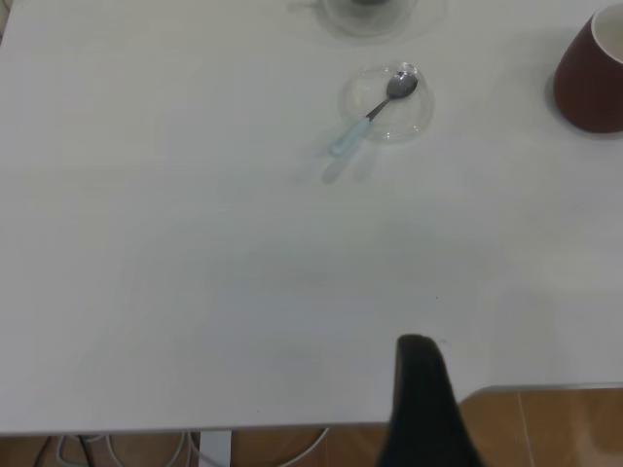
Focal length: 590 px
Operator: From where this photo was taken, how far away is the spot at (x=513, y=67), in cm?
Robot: 59.6 centimeters
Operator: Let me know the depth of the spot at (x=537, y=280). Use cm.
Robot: 50.0 centimeters
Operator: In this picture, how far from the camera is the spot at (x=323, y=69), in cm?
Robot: 59.5 centimeters
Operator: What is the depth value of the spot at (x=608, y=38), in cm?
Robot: 51.3 centimeters
